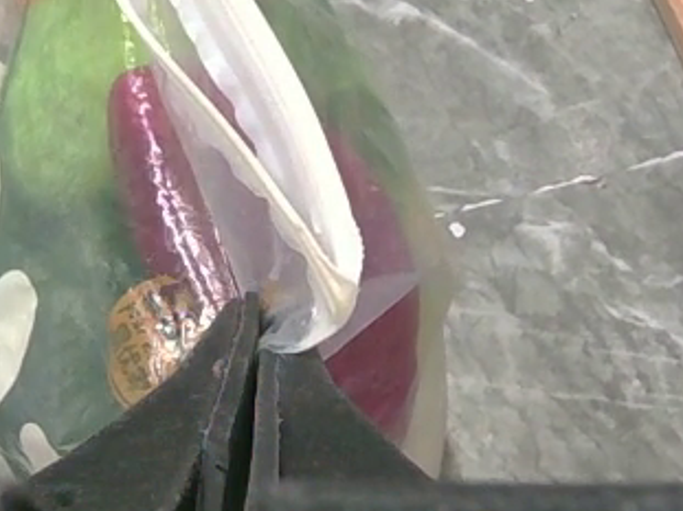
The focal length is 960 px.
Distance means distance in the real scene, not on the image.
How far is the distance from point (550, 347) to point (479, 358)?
27 millimetres

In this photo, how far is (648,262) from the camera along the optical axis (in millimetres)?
381

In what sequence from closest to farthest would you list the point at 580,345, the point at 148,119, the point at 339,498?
the point at 339,498, the point at 148,119, the point at 580,345

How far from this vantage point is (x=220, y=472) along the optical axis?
85 mm

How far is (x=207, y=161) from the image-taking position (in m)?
0.17

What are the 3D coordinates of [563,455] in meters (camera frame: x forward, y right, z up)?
(0.350, 0.079, -0.071)

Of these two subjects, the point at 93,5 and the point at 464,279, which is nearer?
the point at 93,5

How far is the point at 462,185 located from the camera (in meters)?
0.41

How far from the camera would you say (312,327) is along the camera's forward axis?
0.13 meters

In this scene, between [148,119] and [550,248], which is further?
[550,248]

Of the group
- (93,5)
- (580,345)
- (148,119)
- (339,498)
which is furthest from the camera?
(580,345)

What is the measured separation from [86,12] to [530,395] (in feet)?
0.73

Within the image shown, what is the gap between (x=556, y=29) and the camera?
1.433 feet

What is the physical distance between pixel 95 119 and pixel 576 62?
281mm

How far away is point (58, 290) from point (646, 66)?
12.26 inches

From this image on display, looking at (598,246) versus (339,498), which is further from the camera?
(598,246)

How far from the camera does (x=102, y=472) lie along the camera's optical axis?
0.08 metres

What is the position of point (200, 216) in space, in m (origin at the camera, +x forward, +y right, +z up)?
(0.171, -0.026, 0.007)

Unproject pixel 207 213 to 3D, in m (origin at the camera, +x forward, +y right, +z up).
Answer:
(0.170, -0.024, 0.008)

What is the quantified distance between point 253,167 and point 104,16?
0.263ft

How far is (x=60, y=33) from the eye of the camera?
22.2cm

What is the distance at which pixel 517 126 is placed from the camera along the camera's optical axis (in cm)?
41.6
